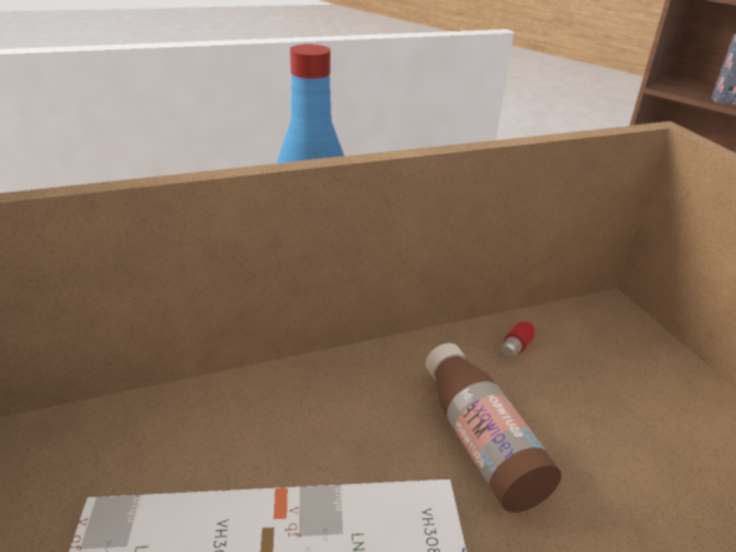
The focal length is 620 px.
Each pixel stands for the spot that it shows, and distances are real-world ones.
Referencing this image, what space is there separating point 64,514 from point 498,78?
871 millimetres

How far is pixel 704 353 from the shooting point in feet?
1.73

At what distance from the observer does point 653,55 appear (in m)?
1.56

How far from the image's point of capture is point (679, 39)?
167.4 cm

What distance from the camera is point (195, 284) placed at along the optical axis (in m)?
0.45

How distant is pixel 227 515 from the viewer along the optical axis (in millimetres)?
375

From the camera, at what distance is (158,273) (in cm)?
43.0

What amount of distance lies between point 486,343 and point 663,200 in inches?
7.91

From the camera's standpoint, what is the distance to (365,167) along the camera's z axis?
1.445 ft

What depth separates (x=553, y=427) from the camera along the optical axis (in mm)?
460

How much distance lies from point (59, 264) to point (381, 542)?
26.7cm

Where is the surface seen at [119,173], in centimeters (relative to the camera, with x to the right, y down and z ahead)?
(-35.1, -14.5, 88.0)

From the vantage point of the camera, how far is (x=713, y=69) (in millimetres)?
1665

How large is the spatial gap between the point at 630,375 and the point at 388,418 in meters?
0.21

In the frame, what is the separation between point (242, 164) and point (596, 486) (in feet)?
2.28

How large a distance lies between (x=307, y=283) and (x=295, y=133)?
115 millimetres

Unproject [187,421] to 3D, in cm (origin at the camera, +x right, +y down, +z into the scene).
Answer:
(-13.1, 10.6, 45.3)

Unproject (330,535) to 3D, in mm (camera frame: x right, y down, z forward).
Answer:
(-22, 153, 366)
